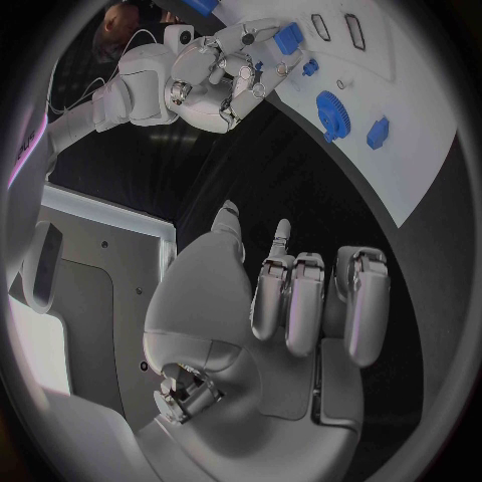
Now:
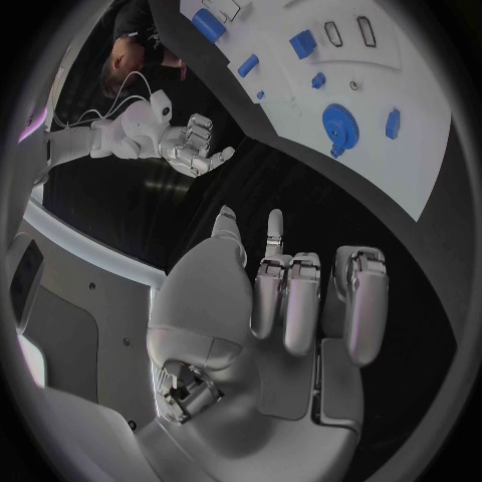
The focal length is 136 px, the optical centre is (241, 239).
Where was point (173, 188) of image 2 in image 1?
[179, 139]
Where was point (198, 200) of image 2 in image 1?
[205, 153]
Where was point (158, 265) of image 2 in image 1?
[166, 218]
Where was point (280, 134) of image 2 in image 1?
[284, 100]
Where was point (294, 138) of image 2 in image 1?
[295, 108]
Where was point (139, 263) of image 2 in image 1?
[148, 216]
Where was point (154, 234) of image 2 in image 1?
[162, 188]
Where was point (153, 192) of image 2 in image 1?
[158, 147]
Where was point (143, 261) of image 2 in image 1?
[152, 214]
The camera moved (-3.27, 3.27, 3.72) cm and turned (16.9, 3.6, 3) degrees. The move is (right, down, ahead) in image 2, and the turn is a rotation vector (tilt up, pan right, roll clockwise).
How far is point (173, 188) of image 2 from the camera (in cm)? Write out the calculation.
Match in image 1: (179, 139)
Lens distortion: too large to triangulate
Depth by eye ≈ 105.8 cm
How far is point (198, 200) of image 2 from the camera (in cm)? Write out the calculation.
Match in image 1: (205, 153)
Lens distortion: too large to triangulate
Depth by eye ≈ 117.8 cm
